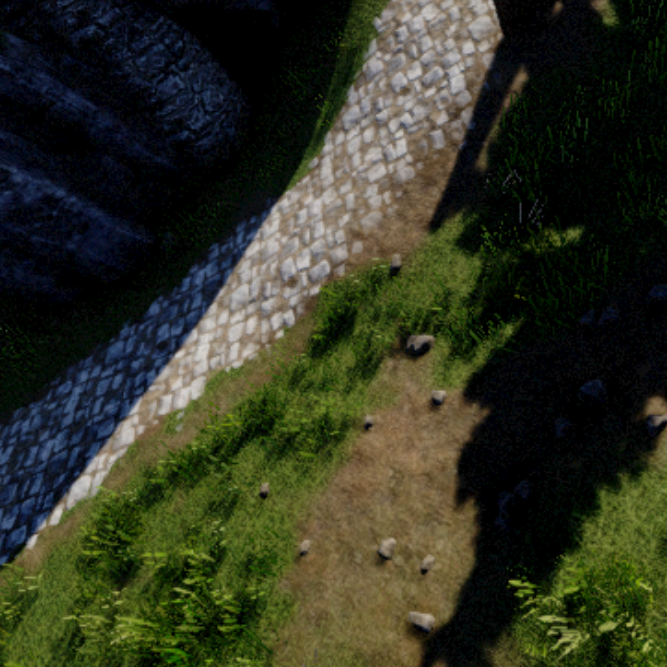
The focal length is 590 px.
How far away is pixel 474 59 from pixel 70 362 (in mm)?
9390

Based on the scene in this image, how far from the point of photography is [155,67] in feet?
41.6

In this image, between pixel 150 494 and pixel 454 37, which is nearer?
pixel 150 494

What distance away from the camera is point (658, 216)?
23.7 feet

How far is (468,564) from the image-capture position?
6133 mm

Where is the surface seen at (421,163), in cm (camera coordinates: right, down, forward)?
(149, -284, 954)

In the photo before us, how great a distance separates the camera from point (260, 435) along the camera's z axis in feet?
28.4

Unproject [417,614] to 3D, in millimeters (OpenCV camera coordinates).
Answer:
(891, 2844, 6093)

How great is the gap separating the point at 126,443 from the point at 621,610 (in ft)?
25.1

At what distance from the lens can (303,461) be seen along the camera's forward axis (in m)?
8.03

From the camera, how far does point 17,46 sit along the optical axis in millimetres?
11666

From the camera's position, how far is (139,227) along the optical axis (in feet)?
43.4

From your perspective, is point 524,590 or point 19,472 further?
point 19,472

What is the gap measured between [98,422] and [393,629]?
6.51 metres

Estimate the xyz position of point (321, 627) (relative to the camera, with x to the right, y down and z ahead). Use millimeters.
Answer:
(-82, 3175, 6643)

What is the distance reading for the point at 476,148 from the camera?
9.12 m

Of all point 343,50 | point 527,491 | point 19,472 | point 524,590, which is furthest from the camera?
point 343,50

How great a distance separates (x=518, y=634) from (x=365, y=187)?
7056 mm

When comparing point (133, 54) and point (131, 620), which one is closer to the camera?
point (131, 620)

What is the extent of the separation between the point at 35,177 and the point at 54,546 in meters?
6.51

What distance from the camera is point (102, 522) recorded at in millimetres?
9211

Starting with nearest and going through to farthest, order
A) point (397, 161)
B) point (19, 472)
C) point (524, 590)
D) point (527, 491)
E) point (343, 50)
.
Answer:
point (524, 590), point (527, 491), point (397, 161), point (19, 472), point (343, 50)

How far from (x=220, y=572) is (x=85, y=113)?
9.35 metres
